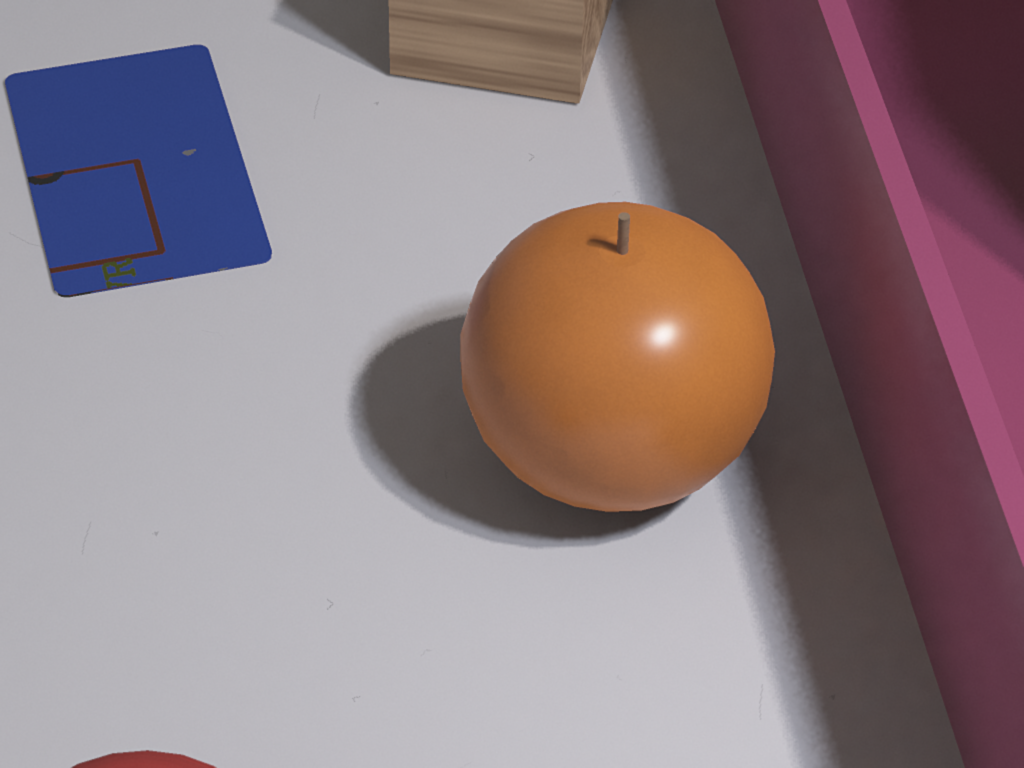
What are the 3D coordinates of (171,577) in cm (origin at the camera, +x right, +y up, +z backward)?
(-7.6, -4.3, -68.1)

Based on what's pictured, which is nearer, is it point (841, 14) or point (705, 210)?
point (841, 14)

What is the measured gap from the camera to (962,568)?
2.073 feet

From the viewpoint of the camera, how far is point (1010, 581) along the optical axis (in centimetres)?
59.7

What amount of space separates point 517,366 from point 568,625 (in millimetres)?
60

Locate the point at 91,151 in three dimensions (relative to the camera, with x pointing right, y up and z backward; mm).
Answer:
(-107, 59, -778)

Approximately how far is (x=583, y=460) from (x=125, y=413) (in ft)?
0.39

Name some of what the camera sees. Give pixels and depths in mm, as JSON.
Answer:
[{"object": "card", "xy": [135, 171], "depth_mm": 773}]

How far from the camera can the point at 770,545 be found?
0.69m

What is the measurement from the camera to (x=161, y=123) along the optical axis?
2.580ft

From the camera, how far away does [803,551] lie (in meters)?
0.69

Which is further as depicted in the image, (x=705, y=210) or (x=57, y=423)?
(x=705, y=210)

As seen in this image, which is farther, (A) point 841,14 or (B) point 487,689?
(A) point 841,14

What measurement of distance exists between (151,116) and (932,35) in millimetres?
207

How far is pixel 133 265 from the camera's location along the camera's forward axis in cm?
74.9

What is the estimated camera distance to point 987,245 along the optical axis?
2.478 feet

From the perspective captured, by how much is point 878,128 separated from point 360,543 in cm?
14.8

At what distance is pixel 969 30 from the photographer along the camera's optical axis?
2.670 ft
